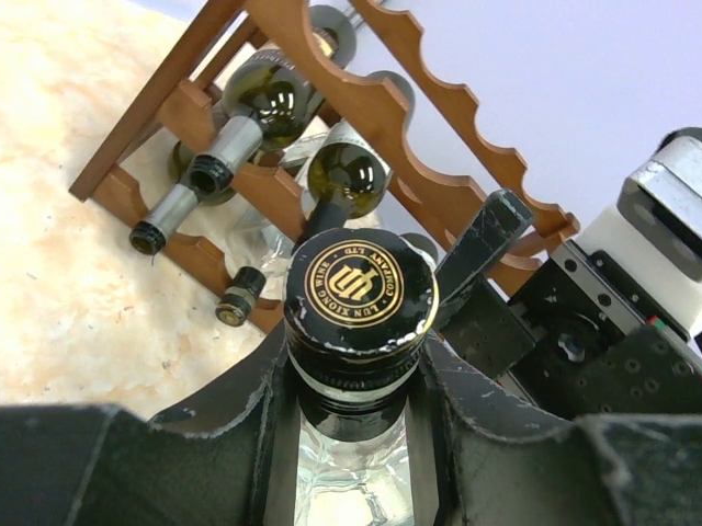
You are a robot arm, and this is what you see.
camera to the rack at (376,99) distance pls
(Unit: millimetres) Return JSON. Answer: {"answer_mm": 315}
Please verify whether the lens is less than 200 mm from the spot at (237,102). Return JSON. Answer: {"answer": false}
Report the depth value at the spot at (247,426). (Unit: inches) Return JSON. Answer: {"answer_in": 2.7}
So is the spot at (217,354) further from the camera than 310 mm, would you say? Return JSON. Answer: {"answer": true}
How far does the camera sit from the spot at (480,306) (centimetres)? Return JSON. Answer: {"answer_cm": 23.5}
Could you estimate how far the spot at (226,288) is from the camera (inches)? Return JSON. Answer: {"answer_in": 17.2}
